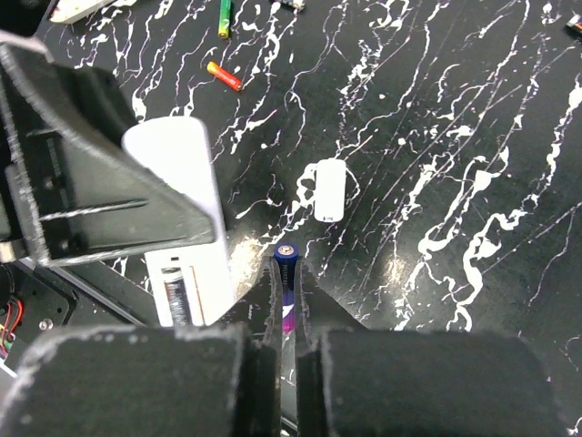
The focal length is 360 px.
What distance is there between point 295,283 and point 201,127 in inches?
4.09

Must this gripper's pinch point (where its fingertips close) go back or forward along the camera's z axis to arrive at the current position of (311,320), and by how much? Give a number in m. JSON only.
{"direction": "back", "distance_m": 0.065}

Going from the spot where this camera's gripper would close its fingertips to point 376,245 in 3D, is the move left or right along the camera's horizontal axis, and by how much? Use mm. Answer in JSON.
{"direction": "right", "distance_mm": 80}

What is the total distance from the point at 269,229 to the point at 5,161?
227 millimetres

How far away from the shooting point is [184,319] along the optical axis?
0.616 ft

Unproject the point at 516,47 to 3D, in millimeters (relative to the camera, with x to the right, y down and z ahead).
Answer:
(203, -160, 322)

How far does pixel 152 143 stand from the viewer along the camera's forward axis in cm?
17.2

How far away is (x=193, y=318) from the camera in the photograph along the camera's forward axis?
18.7 cm

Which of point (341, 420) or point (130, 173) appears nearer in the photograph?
point (341, 420)

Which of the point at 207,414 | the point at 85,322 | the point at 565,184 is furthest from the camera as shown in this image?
the point at 85,322

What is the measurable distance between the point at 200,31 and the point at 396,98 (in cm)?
22.8

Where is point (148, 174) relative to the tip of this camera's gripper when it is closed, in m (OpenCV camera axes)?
(-0.067, -0.042, 0.019)

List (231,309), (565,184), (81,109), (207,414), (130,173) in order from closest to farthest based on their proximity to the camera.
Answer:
(207,414), (231,309), (130,173), (81,109), (565,184)

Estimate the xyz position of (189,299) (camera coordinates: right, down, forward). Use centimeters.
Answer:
(-5.5, 4.0, 18.5)

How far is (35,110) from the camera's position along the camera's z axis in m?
0.163

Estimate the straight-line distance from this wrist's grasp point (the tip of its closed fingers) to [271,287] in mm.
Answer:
40

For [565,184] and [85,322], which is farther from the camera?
[85,322]

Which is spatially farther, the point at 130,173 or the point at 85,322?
the point at 85,322

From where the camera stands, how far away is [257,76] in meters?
0.374

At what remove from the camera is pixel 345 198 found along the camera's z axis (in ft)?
1.135

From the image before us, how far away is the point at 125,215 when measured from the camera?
0.565 ft

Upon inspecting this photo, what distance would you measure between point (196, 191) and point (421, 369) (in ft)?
0.528

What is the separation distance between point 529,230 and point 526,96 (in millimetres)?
121

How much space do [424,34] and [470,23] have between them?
42 mm

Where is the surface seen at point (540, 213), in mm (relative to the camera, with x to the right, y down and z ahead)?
(216, -8, 309)

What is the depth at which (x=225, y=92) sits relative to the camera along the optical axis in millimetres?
380

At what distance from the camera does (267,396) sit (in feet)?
0.183
